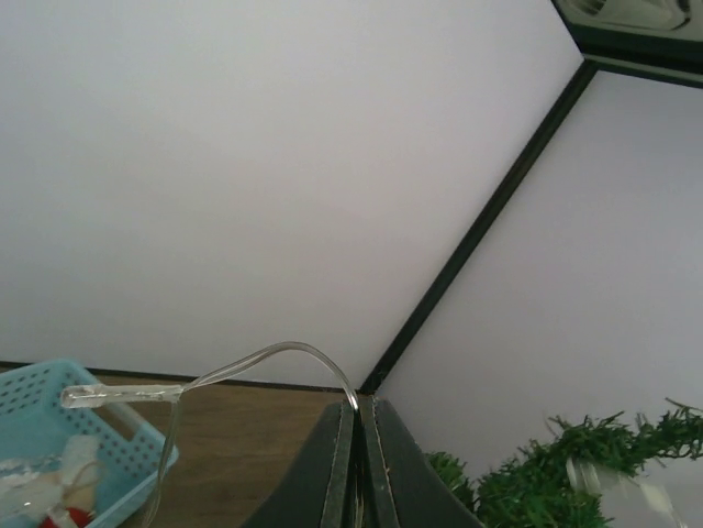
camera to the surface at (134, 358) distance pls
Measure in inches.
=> About 29.1in
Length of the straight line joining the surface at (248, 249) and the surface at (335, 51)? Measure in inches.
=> About 13.7in
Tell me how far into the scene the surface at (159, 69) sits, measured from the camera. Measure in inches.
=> About 21.4in
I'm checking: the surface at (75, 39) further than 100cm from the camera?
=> No
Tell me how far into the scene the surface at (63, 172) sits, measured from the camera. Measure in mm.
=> About 544mm
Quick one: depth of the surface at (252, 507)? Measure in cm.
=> About 61.6cm
